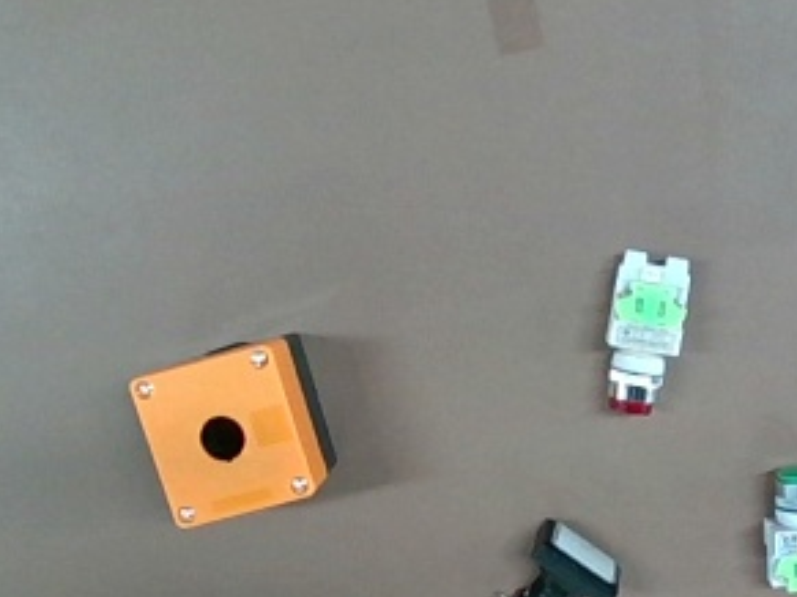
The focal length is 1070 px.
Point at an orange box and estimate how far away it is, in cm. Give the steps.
Location: (234, 423)
Edge pixels: (153, 458), (318, 407)
Size in pixels = √((318 − 153)² + (458 − 407)²) = 173 px
Actual size ≈ 8.2 cm
Depth = focal length × actual size ÷ size in pixels = 1070 × 8.2 ÷ 173 = 50.7 cm
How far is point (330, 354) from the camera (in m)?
0.565
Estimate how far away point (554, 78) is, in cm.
54.0
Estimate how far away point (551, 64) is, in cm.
53.9
